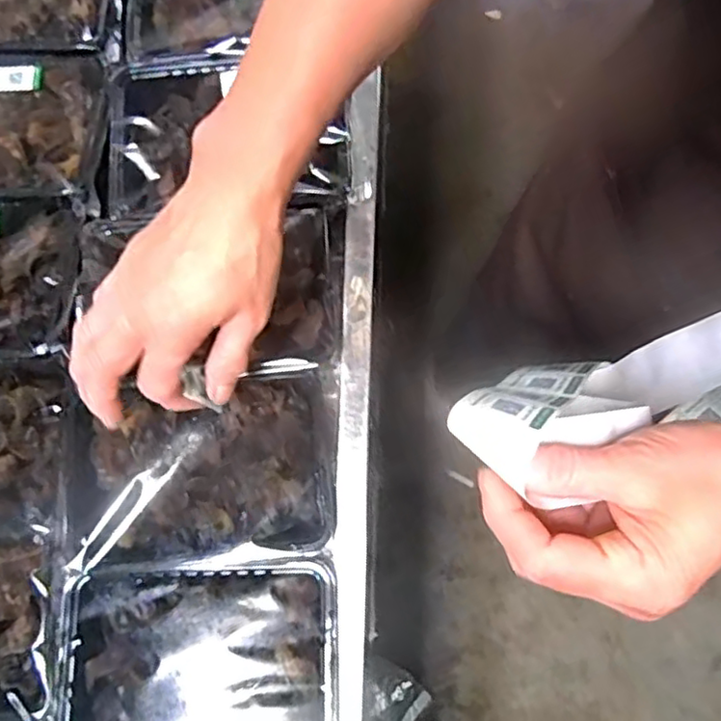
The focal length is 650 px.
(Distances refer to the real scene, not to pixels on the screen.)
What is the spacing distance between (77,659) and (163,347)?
0.214 meters

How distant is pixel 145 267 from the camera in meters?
0.343

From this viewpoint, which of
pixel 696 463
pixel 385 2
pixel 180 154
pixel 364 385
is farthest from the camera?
pixel 180 154

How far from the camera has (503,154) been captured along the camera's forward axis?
140.6 centimetres

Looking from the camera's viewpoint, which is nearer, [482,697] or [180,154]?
[180,154]

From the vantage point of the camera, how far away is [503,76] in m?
1.382

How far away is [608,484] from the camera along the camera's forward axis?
0.247m

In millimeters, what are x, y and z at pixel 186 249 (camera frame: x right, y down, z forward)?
(-87, -56, 333)

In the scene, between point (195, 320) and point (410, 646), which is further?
point (410, 646)

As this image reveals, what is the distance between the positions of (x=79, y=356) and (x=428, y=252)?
1084 millimetres

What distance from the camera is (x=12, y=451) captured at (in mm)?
442

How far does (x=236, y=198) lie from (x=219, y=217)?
13 millimetres

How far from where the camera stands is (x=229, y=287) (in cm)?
33.8

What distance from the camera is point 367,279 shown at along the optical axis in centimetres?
46.0

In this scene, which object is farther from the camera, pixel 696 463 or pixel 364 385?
pixel 364 385

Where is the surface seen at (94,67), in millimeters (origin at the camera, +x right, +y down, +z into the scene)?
(-201, -221, 509)

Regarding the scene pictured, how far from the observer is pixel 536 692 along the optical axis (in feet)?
3.725

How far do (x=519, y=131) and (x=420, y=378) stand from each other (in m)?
0.576

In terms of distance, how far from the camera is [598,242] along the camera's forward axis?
49.9 cm

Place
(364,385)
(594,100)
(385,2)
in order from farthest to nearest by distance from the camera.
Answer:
(594,100), (364,385), (385,2)

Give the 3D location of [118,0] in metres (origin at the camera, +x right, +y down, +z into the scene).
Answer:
(-0.187, -0.277, 0.520)

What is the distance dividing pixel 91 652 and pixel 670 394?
0.380 m

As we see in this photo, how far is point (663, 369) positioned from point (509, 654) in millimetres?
975
